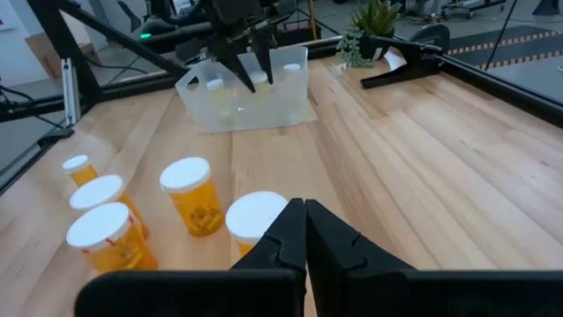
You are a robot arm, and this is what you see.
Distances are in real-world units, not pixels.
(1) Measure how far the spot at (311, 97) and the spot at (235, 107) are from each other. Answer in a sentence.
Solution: The 3D distance between the spot at (311, 97) and the spot at (235, 107) comes to 15.3 centimetres.
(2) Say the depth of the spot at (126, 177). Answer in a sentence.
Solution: From the lens, the spot at (126, 177) is about 38.9 centimetres away.
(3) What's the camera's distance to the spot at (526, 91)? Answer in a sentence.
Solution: The camera is separated from the spot at (526, 91) by 38.4 centimetres.
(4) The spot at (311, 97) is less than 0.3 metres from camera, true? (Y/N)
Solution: N
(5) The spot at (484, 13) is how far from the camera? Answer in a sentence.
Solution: The spot at (484, 13) appears at a camera distance of 405.0 centimetres.
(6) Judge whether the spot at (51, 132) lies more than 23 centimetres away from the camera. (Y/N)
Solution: Y
